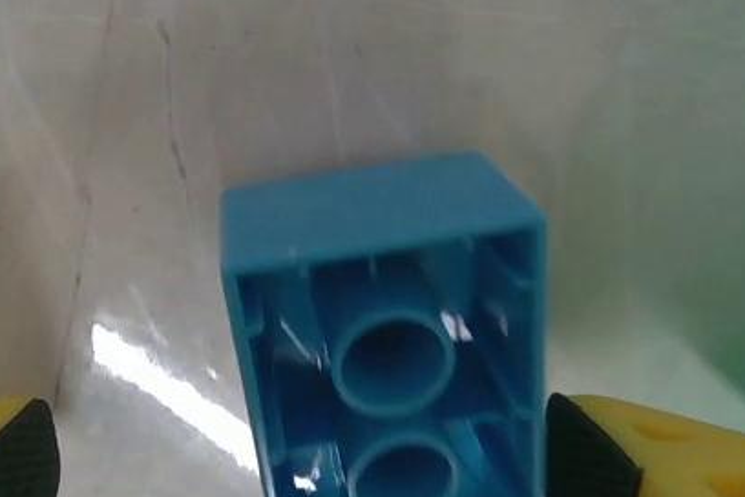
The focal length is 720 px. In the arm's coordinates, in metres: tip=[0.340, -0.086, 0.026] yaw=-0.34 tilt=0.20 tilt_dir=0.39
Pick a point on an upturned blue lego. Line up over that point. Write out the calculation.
Upturned blue lego: pixel (388, 366)
Going straight down, the gripper lands at: (298, 434)
Error right in the image ≈ 0.008 m
Error up in the image ≈ 0.016 m
Image right, in the arm's axes = (cos(yaw), sin(yaw)) = (cos(-0.34), sin(-0.34)) = (0.943, -0.333)
Image up, in the arm's axes = (-sin(yaw), cos(yaw)) = (0.333, 0.943)
Move = error right · image right + error up · image up = 0.008 · (0.943, -0.333) + 0.016 · (0.333, 0.943) = (0.013, 0.012) m
Target = tip + move = (0.340, -0.086) + (0.013, 0.012) = (0.353, -0.074) m
Distance to move = √(0.013² + 0.012²) = 0.018 m
Already lined up (within 0.02 m)? 0.018 < 0.02, so yes
